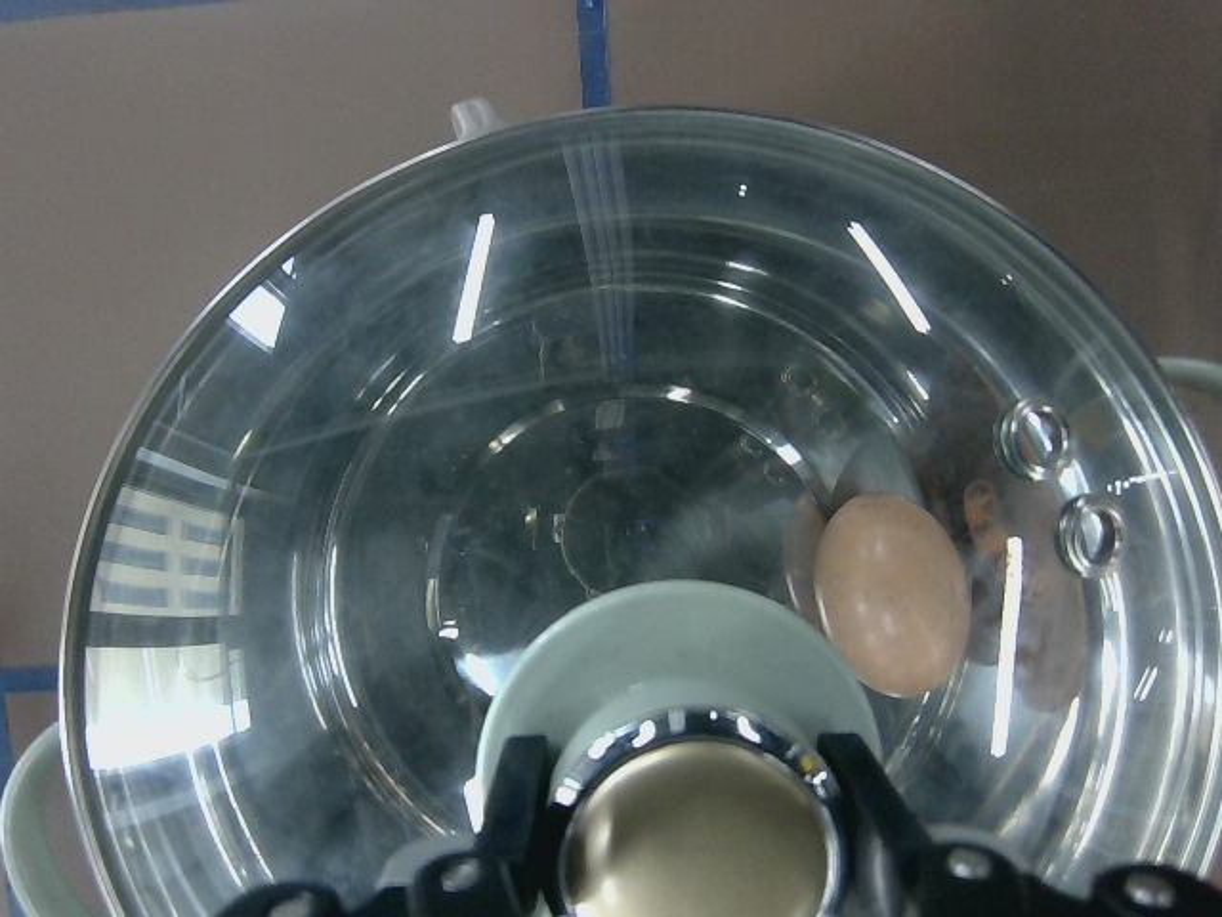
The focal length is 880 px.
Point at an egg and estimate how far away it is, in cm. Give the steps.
Pixel: (892, 600)
Edges: (891, 495), (891, 694)
Span in the image = 694 - 495 = 199 px
Real span ≈ 5.5 cm
Depth = focal length × real span / span in the image = 880 × 5.5 / 199 = 24.3 cm
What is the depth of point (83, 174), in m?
0.30
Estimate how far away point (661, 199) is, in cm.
19.6
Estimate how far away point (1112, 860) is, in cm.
19.3
